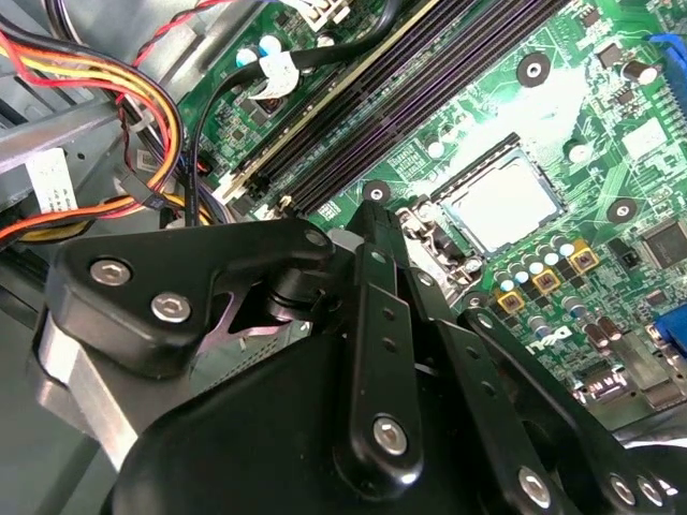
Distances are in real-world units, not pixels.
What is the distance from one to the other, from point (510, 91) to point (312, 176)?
0.083m

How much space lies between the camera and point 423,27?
14.5 cm

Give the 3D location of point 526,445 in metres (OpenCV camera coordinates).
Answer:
(0.033, 0.034, 0.075)

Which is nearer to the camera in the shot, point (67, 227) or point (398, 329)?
point (398, 329)

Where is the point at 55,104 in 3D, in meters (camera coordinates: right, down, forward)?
(-0.118, -0.062, 0.173)

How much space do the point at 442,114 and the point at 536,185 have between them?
0.048 m

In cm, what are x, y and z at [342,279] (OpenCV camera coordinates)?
(0.0, 0.6, 11.3)

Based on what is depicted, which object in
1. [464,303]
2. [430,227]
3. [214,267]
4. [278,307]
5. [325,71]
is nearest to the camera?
[214,267]

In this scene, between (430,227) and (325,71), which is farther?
(430,227)

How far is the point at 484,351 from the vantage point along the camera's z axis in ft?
0.321

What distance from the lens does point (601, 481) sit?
7.9 cm

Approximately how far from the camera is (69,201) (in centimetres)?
14.6

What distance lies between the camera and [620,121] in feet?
0.535

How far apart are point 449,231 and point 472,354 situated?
101 mm

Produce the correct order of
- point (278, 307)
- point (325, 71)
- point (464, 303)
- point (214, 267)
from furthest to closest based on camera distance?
point (464, 303)
point (325, 71)
point (278, 307)
point (214, 267)

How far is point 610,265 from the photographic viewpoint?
0.195 metres

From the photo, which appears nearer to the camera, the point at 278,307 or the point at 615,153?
the point at 278,307

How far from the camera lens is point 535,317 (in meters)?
0.212

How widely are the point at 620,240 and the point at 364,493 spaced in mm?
179

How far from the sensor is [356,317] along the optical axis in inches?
3.50

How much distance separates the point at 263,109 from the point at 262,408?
0.123 meters

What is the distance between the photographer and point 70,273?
6.8 cm

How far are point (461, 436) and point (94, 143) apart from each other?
18.4 centimetres
